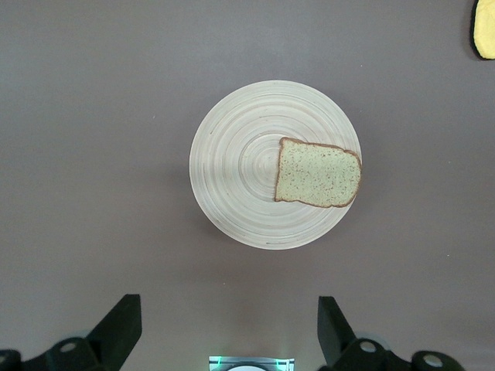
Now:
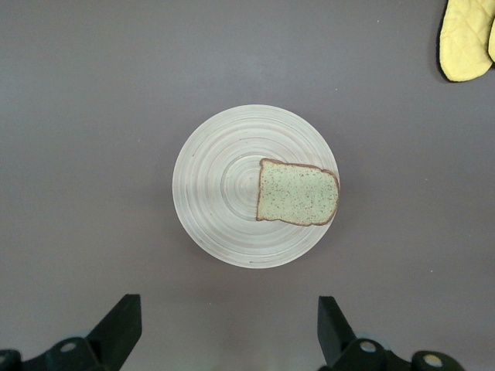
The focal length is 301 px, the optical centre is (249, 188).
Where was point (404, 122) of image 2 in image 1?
[431, 102]
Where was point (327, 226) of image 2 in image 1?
[347, 208]
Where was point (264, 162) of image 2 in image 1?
[285, 141]
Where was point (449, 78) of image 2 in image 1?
[482, 55]
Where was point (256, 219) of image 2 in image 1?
[274, 199]
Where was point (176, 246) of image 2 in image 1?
[191, 226]
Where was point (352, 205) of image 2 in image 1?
[371, 188]
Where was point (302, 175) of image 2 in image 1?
[323, 156]
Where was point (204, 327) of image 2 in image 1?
[218, 307]
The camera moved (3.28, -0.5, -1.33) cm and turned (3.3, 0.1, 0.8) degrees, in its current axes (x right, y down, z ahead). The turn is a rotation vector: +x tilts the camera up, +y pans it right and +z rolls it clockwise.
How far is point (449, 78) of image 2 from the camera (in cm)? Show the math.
Same point in image 1: (482, 55)
Lens distortion: small
Corrected for the turn = (482, 55) rotated by (-3.3, -0.1, -0.8) degrees = (474, 72)
Parallax in x = 474 - 449 = 25 px
Pixels from centre = 474 - 249 = 225 px
Depth = (focal length * move right - pixels from centre * move ahead) / parallax = (301 * 3.28 - 225 * (-1.33)) / 25 = (987.28 - (-299.25)) / 25 = 1286.53 / 25 = 51.5 cm
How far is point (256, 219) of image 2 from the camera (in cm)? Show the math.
Same point in image 1: (274, 199)
Lens distortion: small
Corrected for the turn = (274, 199) rotated by (-3.3, -0.1, -0.8) degrees = (274, 216)
Parallax in x = 274 - 256 = 18 px
Pixels from centre = 274 - 249 = 25 px
Depth = (focal length * move right - pixels from centre * move ahead) / parallax = (301 * 3.28 - 25 * (-1.33)) / 18 = (987.28 - (-33.25)) / 18 = 1020.53 / 18 = 56.7 cm
